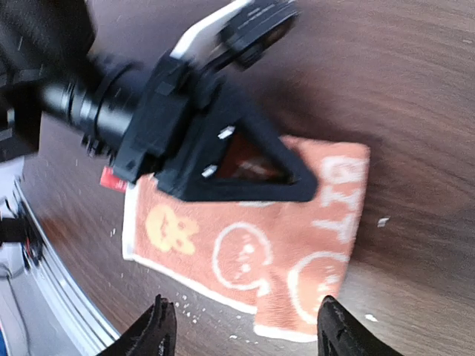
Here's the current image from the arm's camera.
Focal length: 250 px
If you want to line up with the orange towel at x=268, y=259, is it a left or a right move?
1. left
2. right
2
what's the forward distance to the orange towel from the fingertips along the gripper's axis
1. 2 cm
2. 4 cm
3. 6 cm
3
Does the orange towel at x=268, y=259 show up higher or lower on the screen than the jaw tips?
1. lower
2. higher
2
